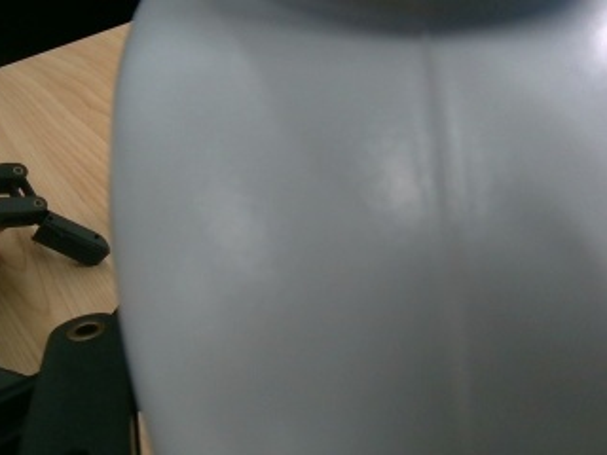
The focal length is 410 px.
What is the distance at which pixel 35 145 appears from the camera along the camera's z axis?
1.065 feet

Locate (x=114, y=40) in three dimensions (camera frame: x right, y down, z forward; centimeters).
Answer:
(-20.4, -20.2, 43.2)

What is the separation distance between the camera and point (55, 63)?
403mm

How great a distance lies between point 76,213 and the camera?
28.1 cm

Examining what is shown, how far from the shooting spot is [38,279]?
0.247m

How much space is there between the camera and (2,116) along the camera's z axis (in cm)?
34.7

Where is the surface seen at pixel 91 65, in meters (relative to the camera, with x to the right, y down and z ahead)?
(-0.212, -0.163, 0.401)

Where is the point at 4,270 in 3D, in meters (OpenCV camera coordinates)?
(-0.190, 0.027, 0.250)

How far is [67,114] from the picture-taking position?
351 millimetres

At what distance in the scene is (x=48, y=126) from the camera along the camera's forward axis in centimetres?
34.0

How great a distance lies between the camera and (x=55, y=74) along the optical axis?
39.0 centimetres

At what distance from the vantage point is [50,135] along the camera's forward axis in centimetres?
33.2
